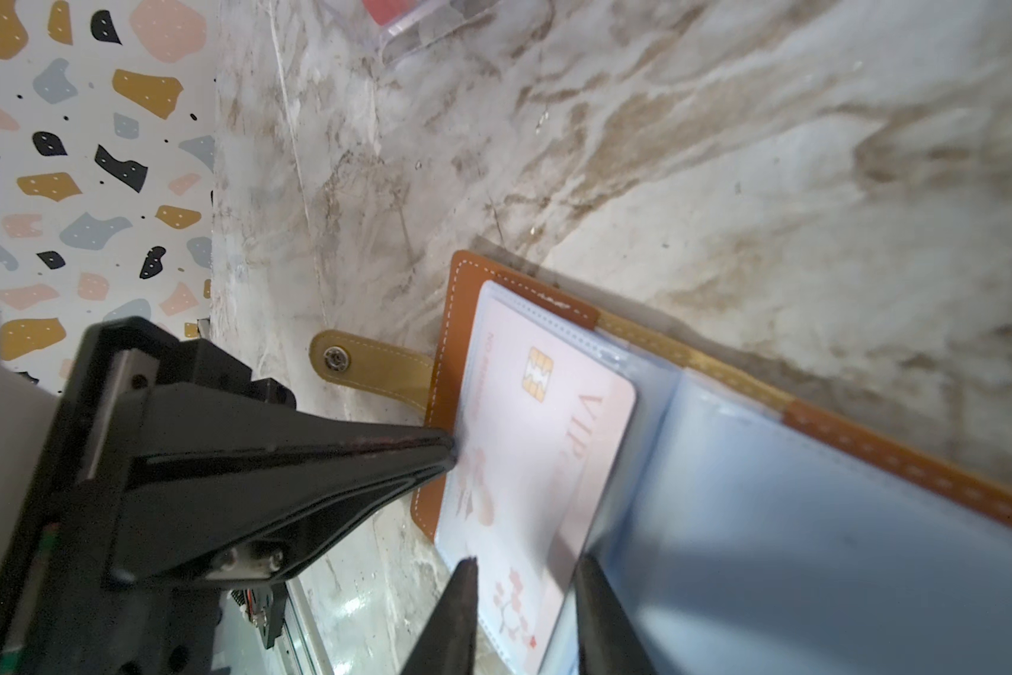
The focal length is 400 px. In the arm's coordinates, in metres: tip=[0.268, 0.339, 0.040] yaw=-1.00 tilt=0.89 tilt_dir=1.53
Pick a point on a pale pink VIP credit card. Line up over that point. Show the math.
Pale pink VIP credit card: at (540, 454)
Spot straight below the gripper: (547, 564)
Gap right in the image: about -0.003 m
Gap up in the image: about 0.025 m
Image right, in the arm's axes = (cos(yaw), sin(yaw)) = (cos(-1.00), sin(-1.00)) = (0.540, -0.841)
Image up, in the arm's axes = (-sin(yaw), cos(yaw)) = (0.841, 0.540)
Move = gap right * image right + gap up * image up = -0.003 * (0.540, -0.841) + 0.025 * (0.841, 0.540) = (0.019, 0.016) m
Goal = tip + move = (0.268, 0.339) + (0.019, 0.016) = (0.287, 0.355) m
Distance to move = sqrt(0.019^2 + 0.016^2) = 0.025 m
Already lined up (within 0.02 m)? 0.025 >= 0.02, so no
